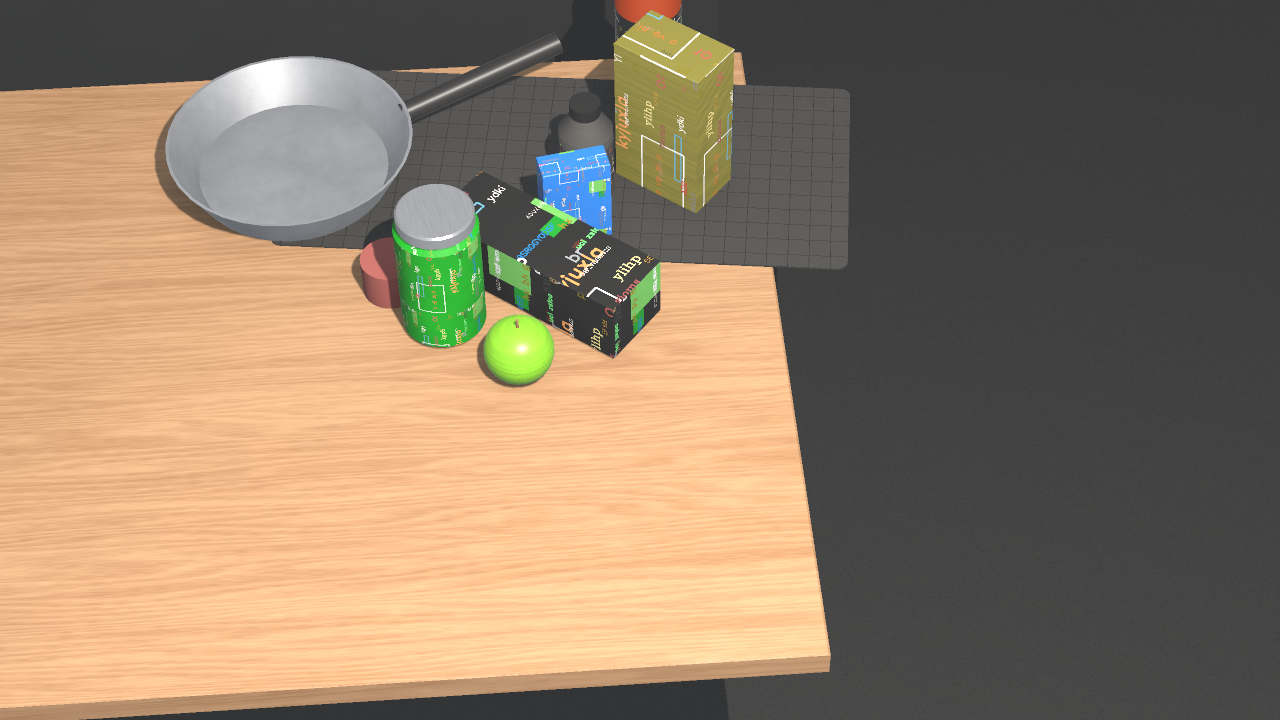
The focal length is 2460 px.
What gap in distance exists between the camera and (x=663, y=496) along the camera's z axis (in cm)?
216.1

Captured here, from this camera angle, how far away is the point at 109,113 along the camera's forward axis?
249.2 centimetres

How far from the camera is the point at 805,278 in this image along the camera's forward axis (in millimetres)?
3446

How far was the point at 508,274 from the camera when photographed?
228.1 cm

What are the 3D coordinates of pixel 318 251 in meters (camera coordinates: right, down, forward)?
(-0.308, -0.104, 2.362)

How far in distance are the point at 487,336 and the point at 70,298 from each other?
413mm

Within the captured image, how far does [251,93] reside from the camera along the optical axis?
8.121ft

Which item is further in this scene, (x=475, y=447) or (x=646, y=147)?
(x=646, y=147)

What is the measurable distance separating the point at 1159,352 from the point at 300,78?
138.9 centimetres

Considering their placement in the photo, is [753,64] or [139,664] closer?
[139,664]

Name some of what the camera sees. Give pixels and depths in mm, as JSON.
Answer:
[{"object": "jar", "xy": [439, 265], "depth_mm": 2190}, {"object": "pan", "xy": [308, 139], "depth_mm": 2456}]

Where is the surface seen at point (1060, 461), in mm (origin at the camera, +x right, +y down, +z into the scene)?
(551, 133, 3225)

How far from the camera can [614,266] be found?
225.0 centimetres

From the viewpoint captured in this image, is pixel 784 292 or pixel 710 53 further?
pixel 784 292

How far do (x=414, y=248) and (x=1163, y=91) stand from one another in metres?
1.830

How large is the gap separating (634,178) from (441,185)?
0.867ft

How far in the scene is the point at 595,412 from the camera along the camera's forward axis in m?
2.225

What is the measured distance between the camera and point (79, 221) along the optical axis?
2.391 metres
